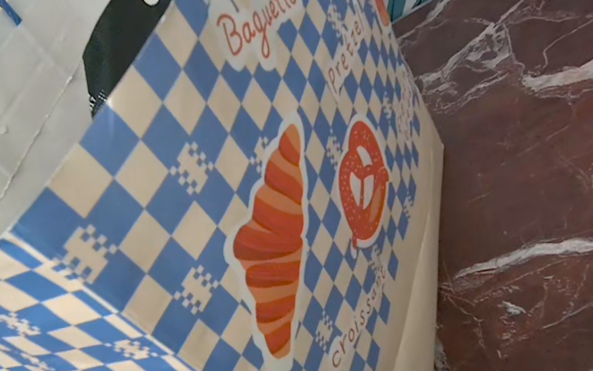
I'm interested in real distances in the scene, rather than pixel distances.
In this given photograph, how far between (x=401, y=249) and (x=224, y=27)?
167 mm

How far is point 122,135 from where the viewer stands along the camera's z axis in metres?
0.134

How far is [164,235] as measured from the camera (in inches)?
5.69

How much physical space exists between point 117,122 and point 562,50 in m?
0.419

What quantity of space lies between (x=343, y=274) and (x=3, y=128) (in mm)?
216

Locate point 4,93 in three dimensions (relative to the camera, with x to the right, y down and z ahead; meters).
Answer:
(-0.174, -0.049, 0.302)

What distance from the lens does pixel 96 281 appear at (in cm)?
12.7

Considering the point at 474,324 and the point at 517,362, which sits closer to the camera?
the point at 517,362

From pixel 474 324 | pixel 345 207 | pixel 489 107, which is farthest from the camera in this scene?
pixel 489 107

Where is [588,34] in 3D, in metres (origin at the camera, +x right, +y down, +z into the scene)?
(0.231, -0.109, 0.448)

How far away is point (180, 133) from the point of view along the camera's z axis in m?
0.150

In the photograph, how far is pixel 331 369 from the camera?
217 mm

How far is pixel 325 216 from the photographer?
221mm

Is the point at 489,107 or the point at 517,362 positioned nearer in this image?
the point at 517,362

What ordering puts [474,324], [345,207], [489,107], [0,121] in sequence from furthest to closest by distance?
[489,107] → [474,324] → [0,121] → [345,207]

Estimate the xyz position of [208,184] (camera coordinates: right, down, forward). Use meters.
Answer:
(-0.028, 0.000, 0.159)

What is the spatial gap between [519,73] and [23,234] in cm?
43.5

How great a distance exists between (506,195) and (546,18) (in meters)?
0.178

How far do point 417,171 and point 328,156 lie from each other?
0.404 ft

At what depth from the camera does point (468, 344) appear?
1.099 feet

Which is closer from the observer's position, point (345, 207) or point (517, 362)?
point (345, 207)

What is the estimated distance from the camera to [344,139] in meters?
0.240

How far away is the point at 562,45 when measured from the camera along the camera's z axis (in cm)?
45.3
